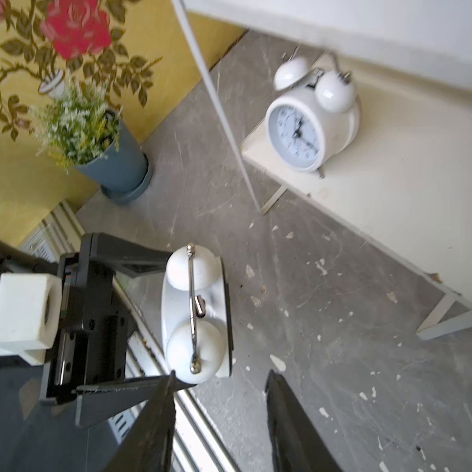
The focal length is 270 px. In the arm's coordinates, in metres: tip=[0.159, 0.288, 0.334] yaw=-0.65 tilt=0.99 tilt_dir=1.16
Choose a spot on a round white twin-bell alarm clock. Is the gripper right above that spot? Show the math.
Round white twin-bell alarm clock: pixel (314, 115)
Going straight down, the gripper lands at: (295, 389)
Offset right in the image ~ 0.061 m
Offset up in the image ~ 0.196 m
Image right, in the arm's axes = (cos(yaw), sin(yaw)) = (cos(-0.65), sin(-0.65)) = (0.796, -0.605)
Image up, in the arm's axes = (-sin(yaw), cos(yaw)) = (0.605, 0.796)
Move = offset right * image right + offset up * image up = 0.061 * (0.796, -0.605) + 0.196 * (0.605, 0.796) = (0.167, 0.119) m
Goal = tip + move = (0.159, 0.288) + (0.167, 0.119) = (0.326, 0.407) m
Distance to move = sqrt(0.167**2 + 0.119**2) = 0.205 m
Lined up (within 0.02 m)? 0.205 >= 0.02, so no
